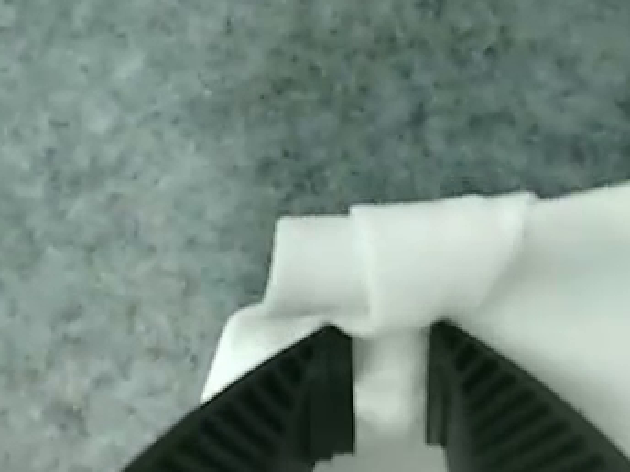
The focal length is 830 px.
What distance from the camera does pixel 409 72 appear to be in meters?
0.12

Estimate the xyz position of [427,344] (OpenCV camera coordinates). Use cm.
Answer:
(1.7, 1.6, 12.3)

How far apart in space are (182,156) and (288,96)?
0.062ft

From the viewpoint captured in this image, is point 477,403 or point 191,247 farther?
point 191,247

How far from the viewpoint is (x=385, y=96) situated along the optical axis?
120mm

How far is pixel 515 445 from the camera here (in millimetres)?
99

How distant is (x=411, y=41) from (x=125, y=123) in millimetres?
45

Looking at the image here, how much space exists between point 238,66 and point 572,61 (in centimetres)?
4.9

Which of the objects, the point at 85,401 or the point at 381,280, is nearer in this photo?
the point at 381,280

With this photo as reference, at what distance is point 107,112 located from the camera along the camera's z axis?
0.13 metres

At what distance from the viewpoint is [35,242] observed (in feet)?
0.44

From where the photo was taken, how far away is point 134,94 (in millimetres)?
126

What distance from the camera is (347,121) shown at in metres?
0.12

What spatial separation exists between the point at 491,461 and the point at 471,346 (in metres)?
0.02

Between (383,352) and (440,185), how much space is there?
1.04 inches

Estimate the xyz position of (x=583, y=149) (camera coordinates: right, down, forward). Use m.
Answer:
(0.039, -0.013, 0.117)

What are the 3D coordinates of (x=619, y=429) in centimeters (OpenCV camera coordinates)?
(4.5, 2.9, 12.0)

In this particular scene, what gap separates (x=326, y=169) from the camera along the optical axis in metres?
0.12

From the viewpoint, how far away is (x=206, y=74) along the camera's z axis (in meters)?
0.12

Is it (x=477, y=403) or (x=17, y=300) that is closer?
(x=477, y=403)

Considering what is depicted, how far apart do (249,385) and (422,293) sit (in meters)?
0.03
